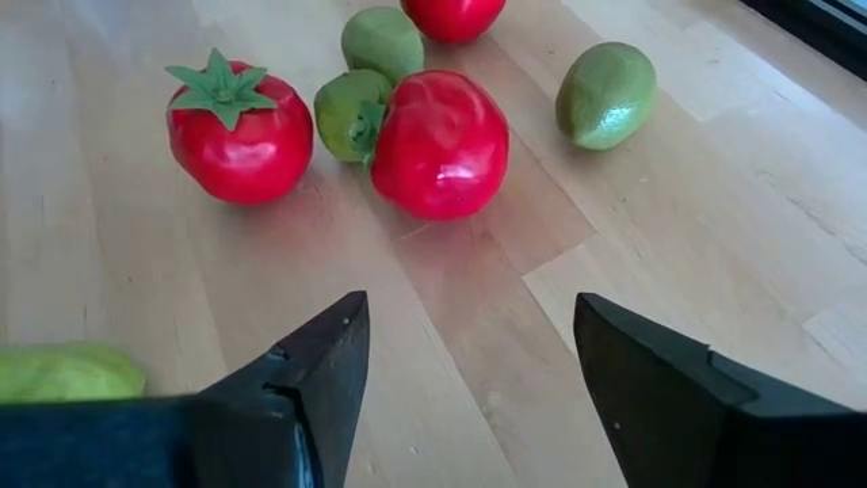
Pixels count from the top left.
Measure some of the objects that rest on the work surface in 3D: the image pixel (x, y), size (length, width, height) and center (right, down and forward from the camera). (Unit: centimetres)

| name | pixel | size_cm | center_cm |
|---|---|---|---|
| red tomato | [442, 144] | [5.5, 5.4, 6.1] | [0.6, -3.5, 20.9] |
| red tomato | [256, 152] | [6.2, 4.1, 6.0] | [-8.7, -4.2, 22.1] |
| light green vegetable | [610, 90] | [5.4, 4.2, 4.0] | [9.0, -7.2, 23.6] |

